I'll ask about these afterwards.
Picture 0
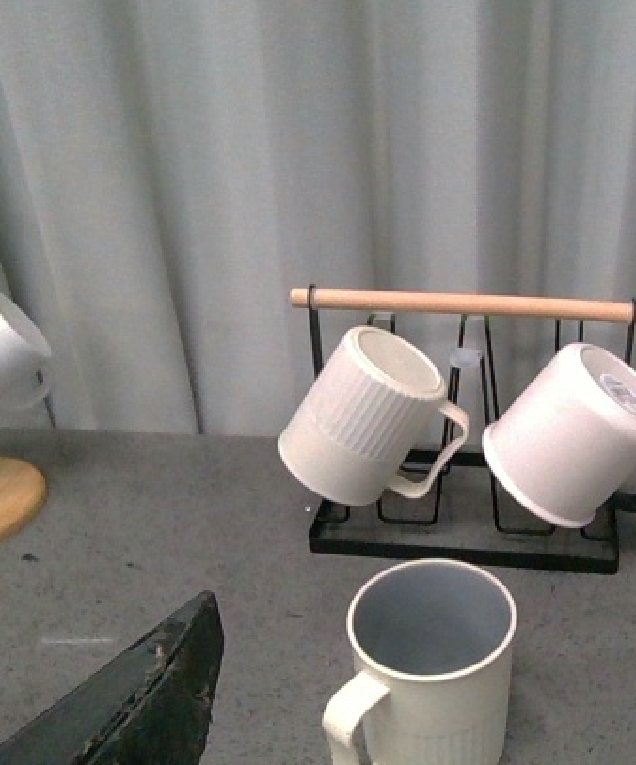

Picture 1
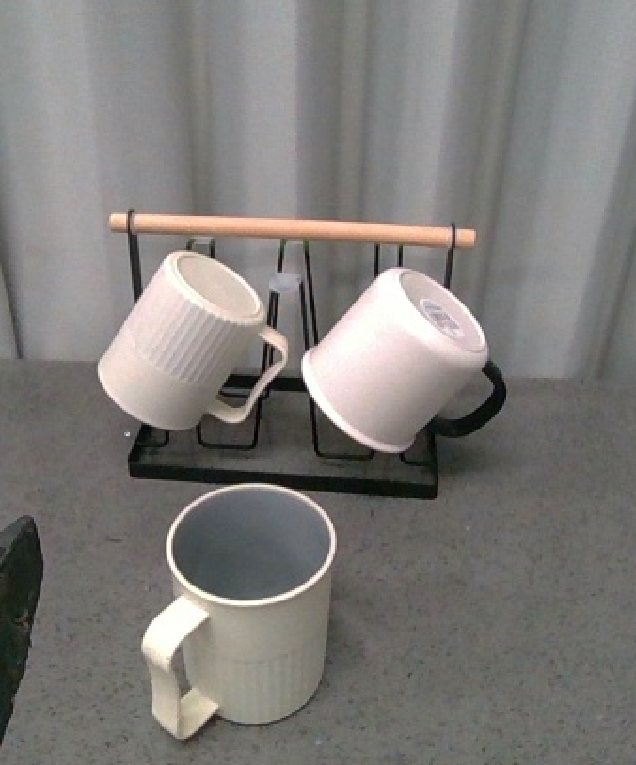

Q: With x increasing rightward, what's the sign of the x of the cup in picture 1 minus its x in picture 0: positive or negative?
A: Negative
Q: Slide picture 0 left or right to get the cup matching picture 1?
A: Left
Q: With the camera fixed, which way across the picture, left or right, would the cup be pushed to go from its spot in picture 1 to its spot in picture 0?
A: Right
